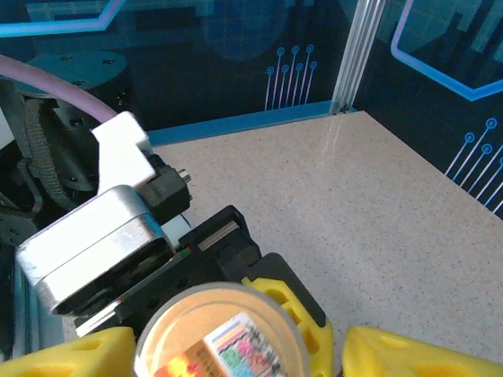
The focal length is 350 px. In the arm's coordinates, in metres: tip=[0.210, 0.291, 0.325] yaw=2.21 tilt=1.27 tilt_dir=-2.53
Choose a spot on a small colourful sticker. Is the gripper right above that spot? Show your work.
Small colourful sticker: pixel (236, 358)
Spot straight below the gripper: (239, 344)
Error right in the picture ≈ -0.001 m
Error up in the picture ≈ -0.008 m
Picture right, in the arm's axes = (cos(yaw), sin(yaw)) = (cos(2.21), sin(2.21)) = (-0.597, 0.803)
Picture up, in the arm's axes = (-sin(yaw), cos(yaw)) = (-0.803, -0.597)
Move = error right × picture right + error up × picture up = -0.001 × (-0.597, 0.803) + (-0.008) × (-0.803, -0.597) = (0.007, 0.004) m
Target = tip + move = (0.210, 0.291) + (0.007, 0.004) = (0.217, 0.295) m
Length of the move = √(0.007² + 0.004²) = 0.008 m
Lined up (within 0.02 m)? 0.008 < 0.02, so yes
